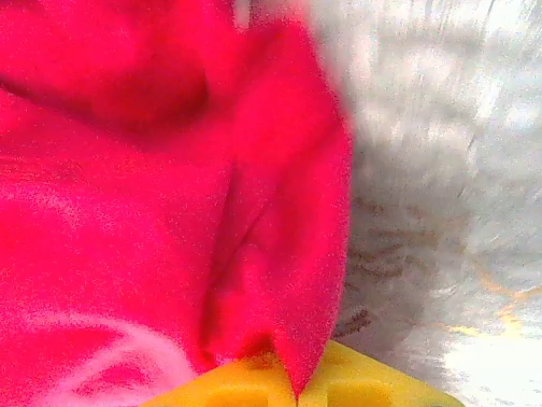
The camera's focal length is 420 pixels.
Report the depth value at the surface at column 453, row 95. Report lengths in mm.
120mm
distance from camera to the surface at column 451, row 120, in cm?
12.1cm
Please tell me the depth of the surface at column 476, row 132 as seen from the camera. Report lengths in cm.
11.8cm
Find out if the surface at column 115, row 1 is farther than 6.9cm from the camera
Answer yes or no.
Yes
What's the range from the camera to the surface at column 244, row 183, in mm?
145mm
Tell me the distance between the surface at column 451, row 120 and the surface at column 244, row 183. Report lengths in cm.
6.9cm
